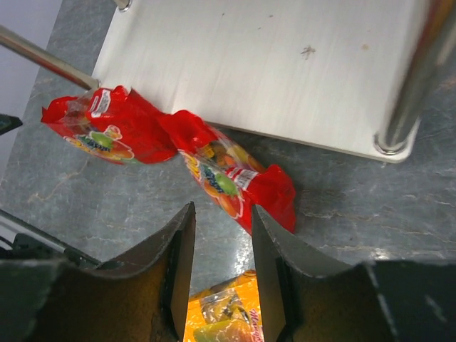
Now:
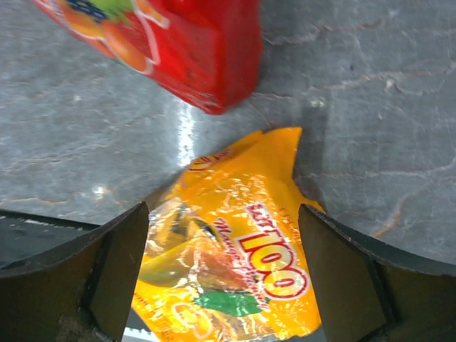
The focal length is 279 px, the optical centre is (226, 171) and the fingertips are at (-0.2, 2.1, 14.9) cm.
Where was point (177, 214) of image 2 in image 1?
[230, 299]
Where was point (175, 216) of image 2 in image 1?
[229, 300]
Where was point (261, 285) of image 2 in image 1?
out of view
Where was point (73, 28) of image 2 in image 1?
[206, 190]
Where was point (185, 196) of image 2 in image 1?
[238, 289]
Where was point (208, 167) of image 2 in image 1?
[254, 275]
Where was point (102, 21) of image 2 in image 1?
[221, 192]
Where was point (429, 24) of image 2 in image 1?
[397, 225]
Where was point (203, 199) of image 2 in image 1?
[247, 293]
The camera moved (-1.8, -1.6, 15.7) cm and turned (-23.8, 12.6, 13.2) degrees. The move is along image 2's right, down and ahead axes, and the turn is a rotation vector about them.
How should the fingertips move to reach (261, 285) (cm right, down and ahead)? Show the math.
Same point in image 1: out of view, so can't triangulate
Estimated depth: about 18.2 cm
Right of the camera = (x - centre x) * depth / focal length = (261 - 226) * 18.2 / 279 = 2.3 cm
Down from the camera = (y - centre y) * depth / focal length = (285 - 171) * 18.2 / 279 = 7.4 cm
Offset = (right, down, depth) - fingertips = (2.3, 7.4, 18.2) - (-0.2, 2.1, 14.9) = (2.5, 5.3, 3.3) cm
Would closing now pinch that exact spot? no
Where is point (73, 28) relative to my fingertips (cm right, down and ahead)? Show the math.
Same point in image 1: (206, 190)
Lens distortion: small
Corrected for the turn = (206, 190) rotated by (23.8, -12.6, -13.2) degrees = (130, 81)
Shift in x = 130 - 73 = 57 px
Pixels from centre = 130 - 226 = -96 px
Depth = (focal length * move right - pixels from centre * move ahead) / shift = (279 * (-1.8) - (-96) * 15.7) / 57 = (-502.2 - (-1507.2)) / 57 = 1005 / 57 = 17.6 cm
Right of the camera: about -9.8 cm
Down from the camera: about -9.1 cm
Offset = (right, down, depth) - fingertips = (-9.8, -9.1, 17.6) - (-0.2, 2.1, 14.9) = (-9.6, -11.2, 2.7) cm
Would closing now pinch that exact spot? no
